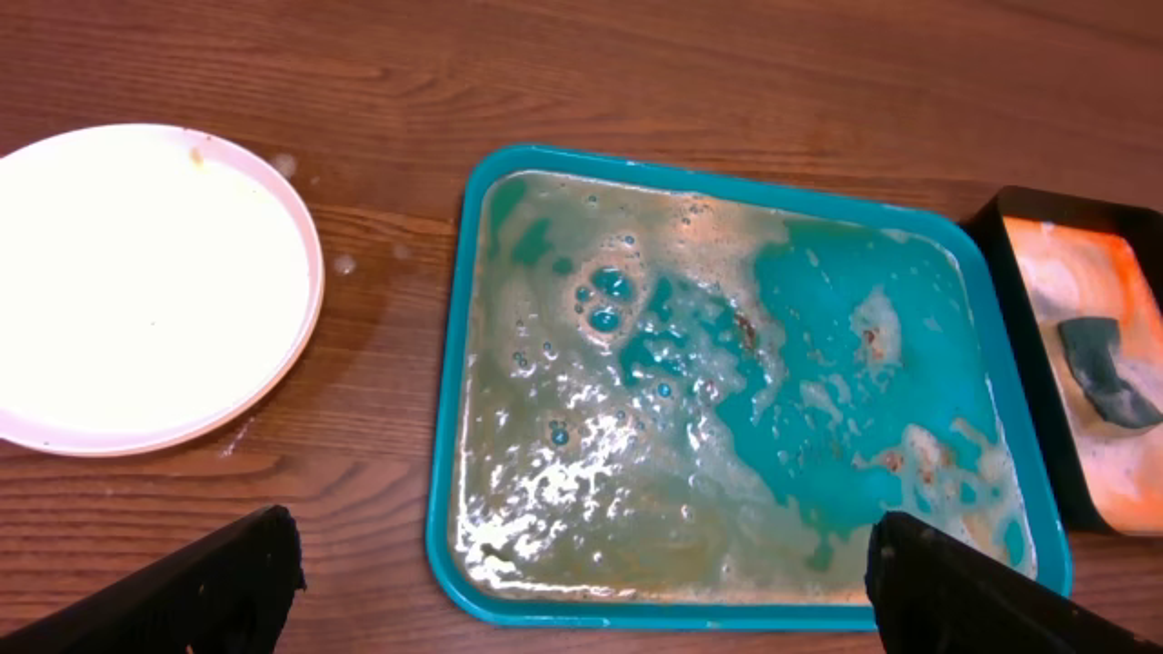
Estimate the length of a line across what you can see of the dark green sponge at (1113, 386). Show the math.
Actual size ~ 8.5 cm
Opposite edges: (1080, 318), (1133, 428)
Size in pixels = sqrt((1133 - 1080)**2 + (428 - 318)**2) = 122 px
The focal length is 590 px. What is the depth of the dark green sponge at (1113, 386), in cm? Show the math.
Depth = focal length * actual size / size in pixels = 590 * 8.5 / 122 = 41.1 cm
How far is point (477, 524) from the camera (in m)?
0.32
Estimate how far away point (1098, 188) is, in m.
0.57
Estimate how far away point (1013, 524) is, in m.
0.40
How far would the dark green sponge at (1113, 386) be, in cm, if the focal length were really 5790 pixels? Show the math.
Depth = focal length * actual size / size in pixels = 5790 * 8.5 / 122 = 403.4 cm
